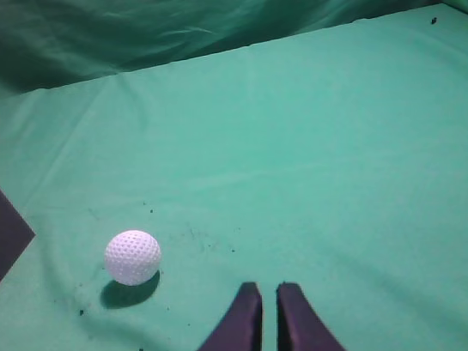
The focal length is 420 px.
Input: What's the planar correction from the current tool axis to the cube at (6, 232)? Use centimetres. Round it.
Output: left: 21 / down: 11
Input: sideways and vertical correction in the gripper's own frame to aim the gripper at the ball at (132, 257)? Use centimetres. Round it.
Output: left: 9 / down: 9
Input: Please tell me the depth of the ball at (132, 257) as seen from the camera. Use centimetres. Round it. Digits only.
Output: 29
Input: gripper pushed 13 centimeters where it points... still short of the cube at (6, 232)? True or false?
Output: true
